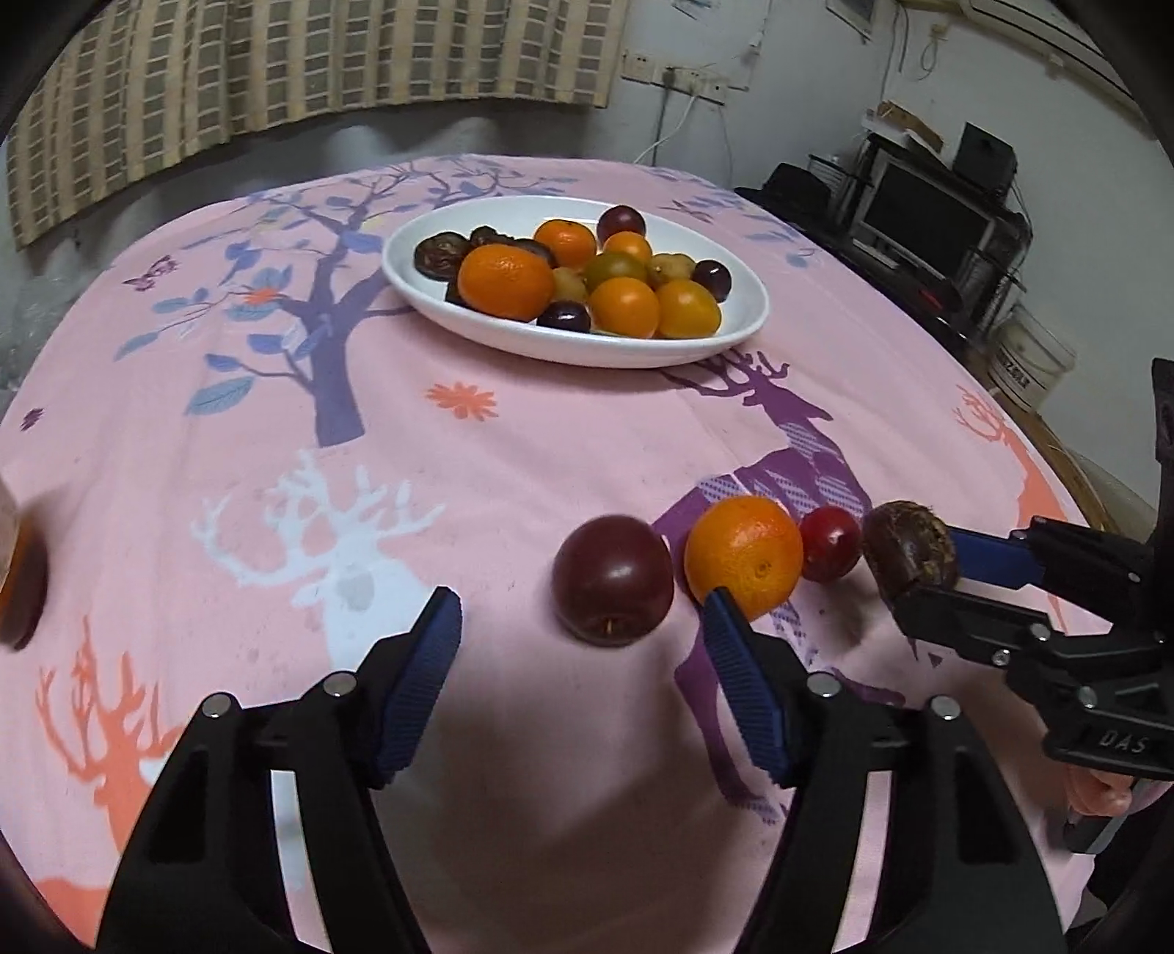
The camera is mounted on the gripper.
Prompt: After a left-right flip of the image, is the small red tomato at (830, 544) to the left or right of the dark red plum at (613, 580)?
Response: Left.

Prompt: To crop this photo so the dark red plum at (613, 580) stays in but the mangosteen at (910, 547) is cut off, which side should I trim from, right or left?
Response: Right.

